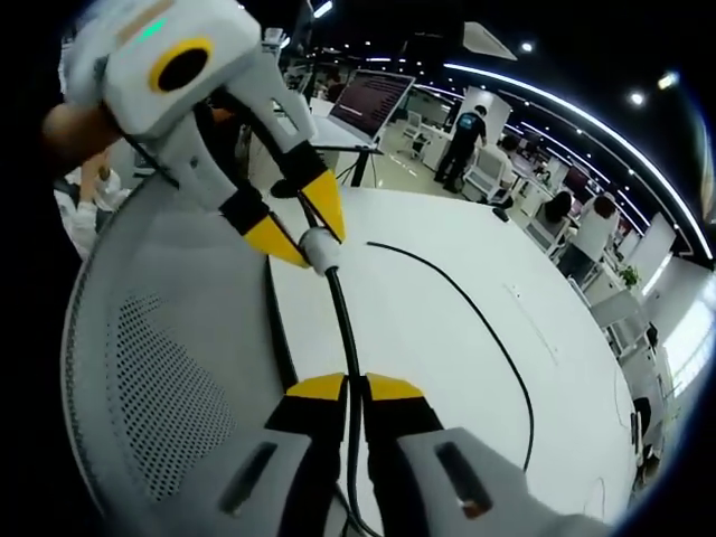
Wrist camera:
Point (x=172, y=242) is at a depth of 36 cm.
Point (x=406, y=231) is at a depth of 61 cm.
The gland @ (x=318, y=250) is at a depth of 14 cm.
Point (x=283, y=336) is at a depth of 32 cm.
